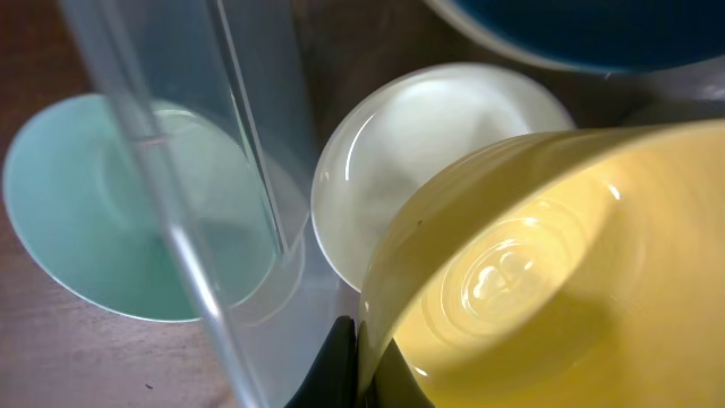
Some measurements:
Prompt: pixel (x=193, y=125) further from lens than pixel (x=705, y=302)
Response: yep

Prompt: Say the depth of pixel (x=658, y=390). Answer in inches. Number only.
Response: 4.7

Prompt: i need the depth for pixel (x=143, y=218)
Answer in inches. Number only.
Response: 8.5

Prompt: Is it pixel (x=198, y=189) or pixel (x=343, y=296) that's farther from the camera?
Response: pixel (x=343, y=296)

